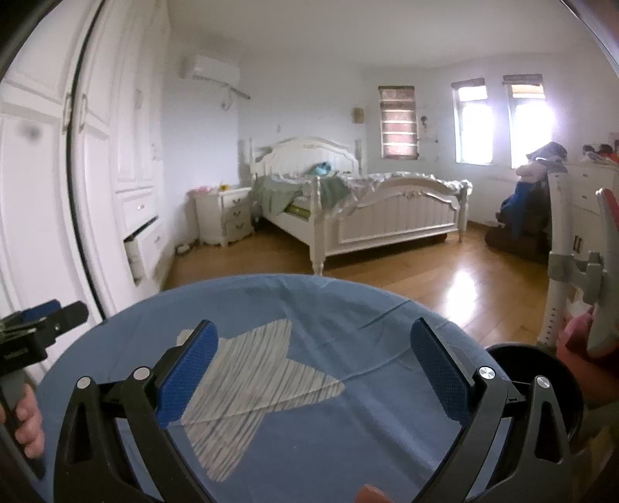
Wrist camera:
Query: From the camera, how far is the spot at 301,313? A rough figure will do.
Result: About 31 centimetres.
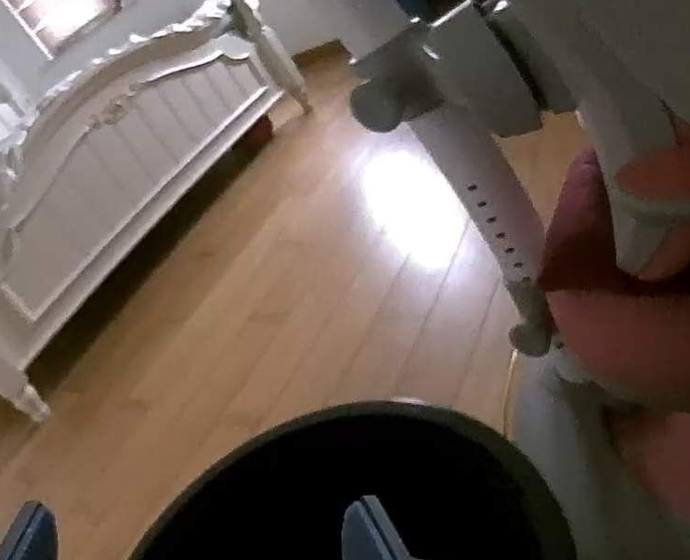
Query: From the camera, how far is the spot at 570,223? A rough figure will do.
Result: About 44 centimetres.
